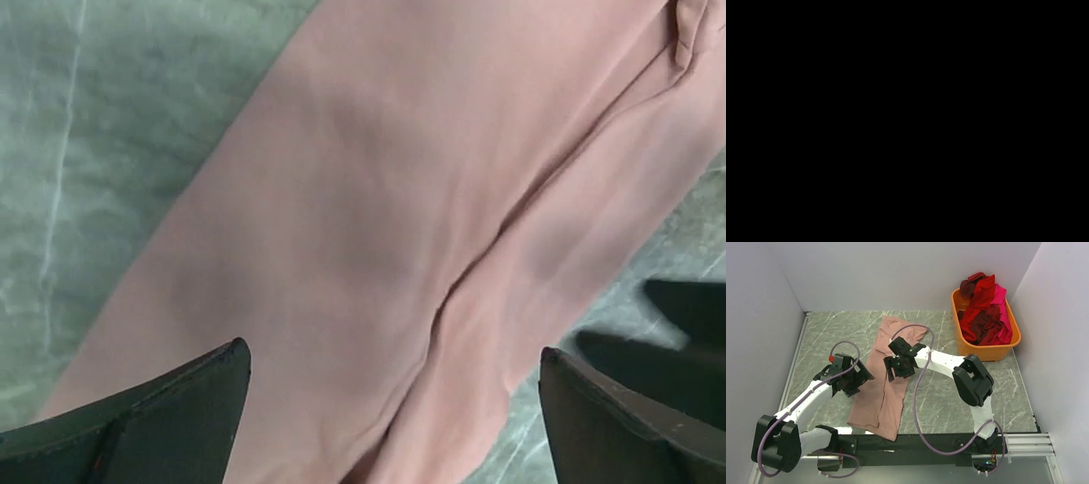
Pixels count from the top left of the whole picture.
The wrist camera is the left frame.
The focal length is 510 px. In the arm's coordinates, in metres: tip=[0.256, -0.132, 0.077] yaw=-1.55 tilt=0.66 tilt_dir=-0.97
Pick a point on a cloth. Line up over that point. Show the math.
Cloth: pixel (390, 241)
Going straight down, the gripper lands at: (304, 266)
Gap right in the image ≈ 0.038 m
Gap up in the image ≈ 0.001 m
Image right, in the arm's axes = (cos(yaw), sin(yaw)) = (cos(-1.55), sin(-1.55)) = (0.021, -1.000)
Image up, in the arm's axes = (-sin(yaw), cos(yaw)) = (1.000, 0.021)
Move = gap right × image right + gap up × image up = 0.038 × (0.021, -1.000) + 0.001 × (1.000, 0.021) = (0.002, -0.038) m
Goal = tip + move = (0.256, -0.132) + (0.002, -0.038) = (0.258, -0.170) m
Length of the move = √(0.002² + (-0.038)²) = 0.038 m
Already lined up (within 0.02 m)? 0.038 ≥ 0.02, so no
